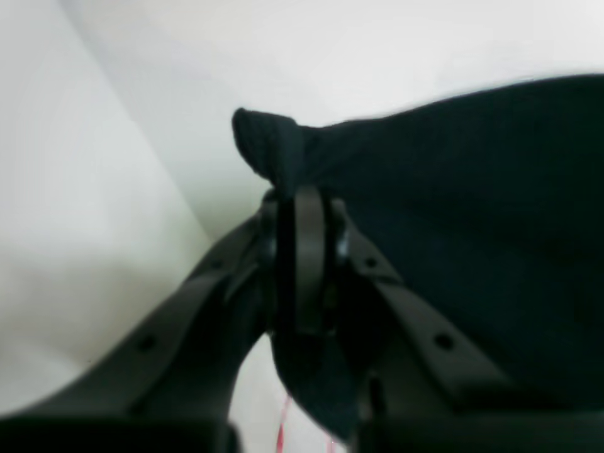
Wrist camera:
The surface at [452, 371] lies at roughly 57 millimeters from the camera.
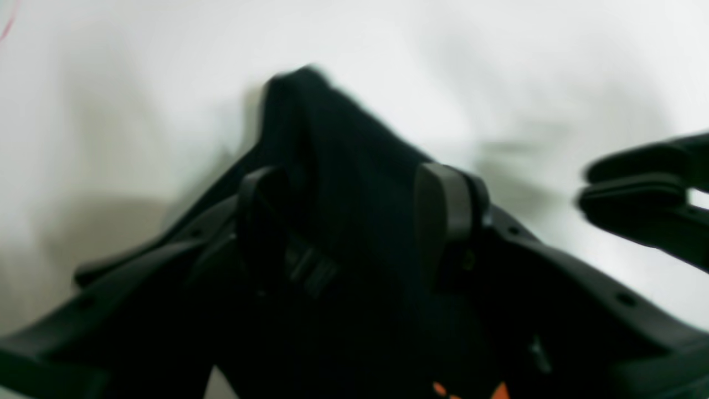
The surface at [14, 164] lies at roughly 209 millimeters from the camera.
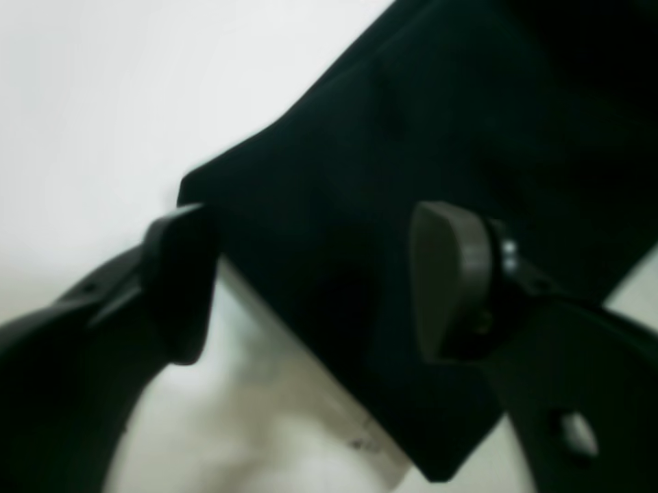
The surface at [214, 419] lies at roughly 168 millimeters from the camera.
